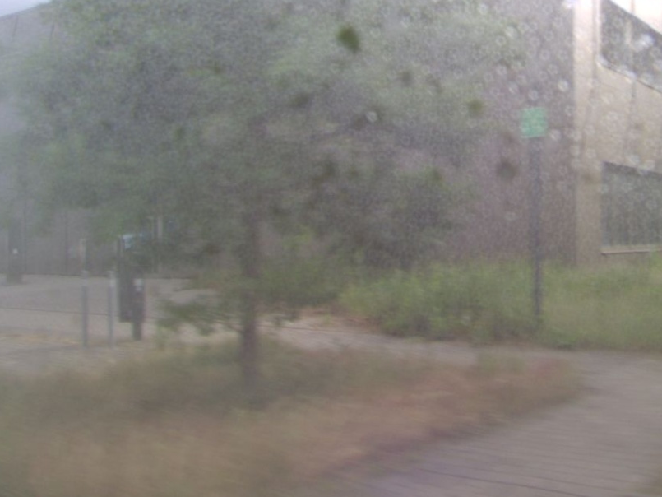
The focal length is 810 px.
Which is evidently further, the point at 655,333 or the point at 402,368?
the point at 655,333

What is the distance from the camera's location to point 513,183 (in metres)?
19.2

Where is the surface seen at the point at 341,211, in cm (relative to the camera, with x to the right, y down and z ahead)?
(12, -35, 808)

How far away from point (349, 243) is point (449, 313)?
3.58 metres

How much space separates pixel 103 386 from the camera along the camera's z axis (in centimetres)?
872

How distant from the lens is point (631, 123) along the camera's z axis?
21.0 m

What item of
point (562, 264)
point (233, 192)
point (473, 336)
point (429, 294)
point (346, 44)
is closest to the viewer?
point (346, 44)

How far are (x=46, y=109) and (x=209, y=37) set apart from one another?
7.03 feet

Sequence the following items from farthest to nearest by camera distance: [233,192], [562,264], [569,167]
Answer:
[569,167] → [562,264] → [233,192]

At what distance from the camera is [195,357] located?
9699mm

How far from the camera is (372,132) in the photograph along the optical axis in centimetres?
569

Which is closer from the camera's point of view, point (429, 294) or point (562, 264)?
point (429, 294)

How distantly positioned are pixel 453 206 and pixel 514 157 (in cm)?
1127

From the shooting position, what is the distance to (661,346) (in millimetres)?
9801

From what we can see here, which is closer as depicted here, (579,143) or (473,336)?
(473,336)

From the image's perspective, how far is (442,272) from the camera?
15.2 meters

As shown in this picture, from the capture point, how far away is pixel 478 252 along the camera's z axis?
57.9 ft

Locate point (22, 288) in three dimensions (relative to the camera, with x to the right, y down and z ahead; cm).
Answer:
(-876, 111, 2473)

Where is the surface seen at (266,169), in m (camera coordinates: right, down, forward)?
(-0.44, -0.55, 5.93)

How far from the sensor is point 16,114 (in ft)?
25.0

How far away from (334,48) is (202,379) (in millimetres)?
4147

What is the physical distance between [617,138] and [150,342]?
522 inches

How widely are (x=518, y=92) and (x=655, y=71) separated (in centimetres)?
640
